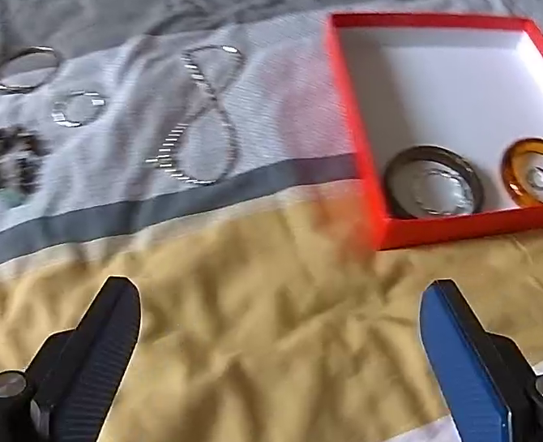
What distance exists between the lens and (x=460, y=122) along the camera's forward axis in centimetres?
38.3

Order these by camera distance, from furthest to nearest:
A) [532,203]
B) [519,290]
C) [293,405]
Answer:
1. [532,203]
2. [519,290]
3. [293,405]

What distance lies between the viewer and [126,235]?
315mm

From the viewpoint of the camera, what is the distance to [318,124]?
37.7 centimetres

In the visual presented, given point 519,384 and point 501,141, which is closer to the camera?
point 519,384

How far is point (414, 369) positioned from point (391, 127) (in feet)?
0.63

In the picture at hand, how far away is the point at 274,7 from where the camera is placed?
0.47 m

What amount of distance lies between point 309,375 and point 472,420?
18.6 cm

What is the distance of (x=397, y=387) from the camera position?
0.27 m

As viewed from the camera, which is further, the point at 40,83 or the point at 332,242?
the point at 40,83

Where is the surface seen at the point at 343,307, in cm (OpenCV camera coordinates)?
(4.2, 5.2, 29.3)

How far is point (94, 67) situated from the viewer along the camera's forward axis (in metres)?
0.41

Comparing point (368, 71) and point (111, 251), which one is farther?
point (368, 71)

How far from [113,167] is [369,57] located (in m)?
0.24

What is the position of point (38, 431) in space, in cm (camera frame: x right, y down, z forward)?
(-3.8, 3.6, 7.2)

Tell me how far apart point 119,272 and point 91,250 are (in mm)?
26

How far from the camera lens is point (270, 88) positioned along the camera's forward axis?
40.0 cm

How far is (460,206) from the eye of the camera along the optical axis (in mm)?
339

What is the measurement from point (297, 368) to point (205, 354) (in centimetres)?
5.1

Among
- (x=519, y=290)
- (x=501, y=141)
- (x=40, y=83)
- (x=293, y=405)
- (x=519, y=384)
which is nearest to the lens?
(x=519, y=384)

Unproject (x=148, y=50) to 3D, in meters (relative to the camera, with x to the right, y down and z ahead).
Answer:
(-0.113, -0.152, 0.426)

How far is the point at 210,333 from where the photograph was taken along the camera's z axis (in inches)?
10.99

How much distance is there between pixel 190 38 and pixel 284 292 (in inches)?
10.67
